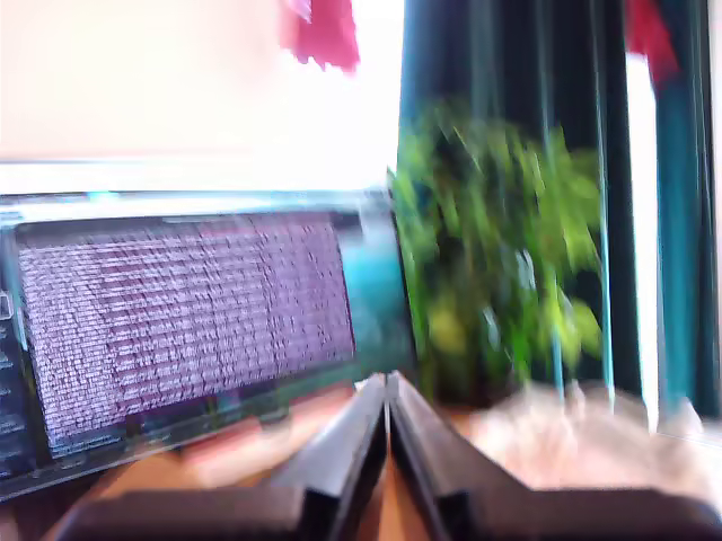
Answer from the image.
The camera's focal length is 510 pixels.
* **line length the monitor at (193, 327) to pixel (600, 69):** 73.2 cm.
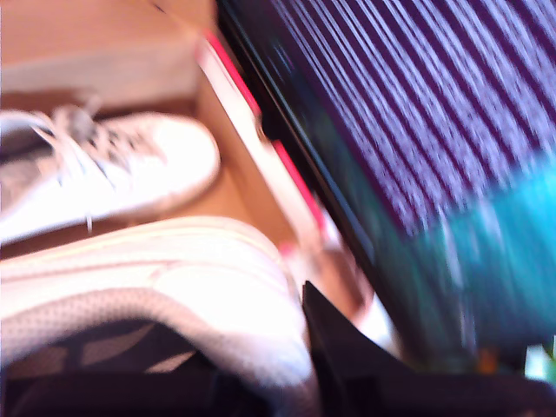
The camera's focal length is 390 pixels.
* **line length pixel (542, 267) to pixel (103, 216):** 33.1 cm.
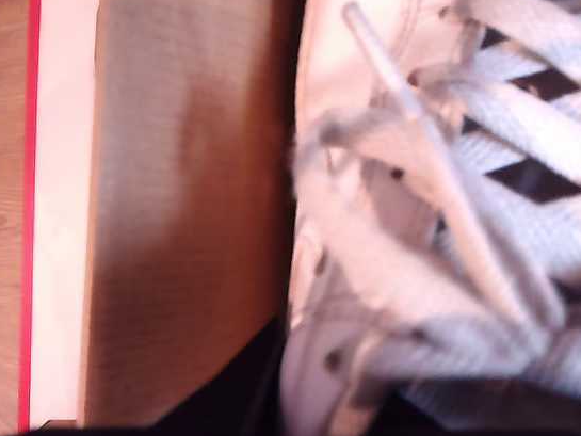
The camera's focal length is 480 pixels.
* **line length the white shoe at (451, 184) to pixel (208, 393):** 6.2 cm.
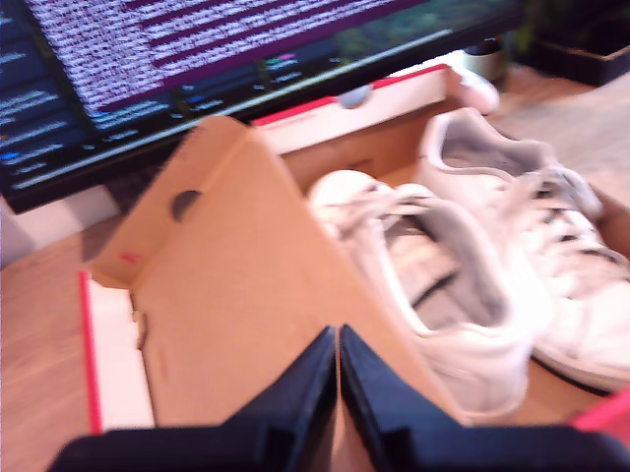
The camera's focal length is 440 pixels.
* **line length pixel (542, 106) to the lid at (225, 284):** 47.3 cm.
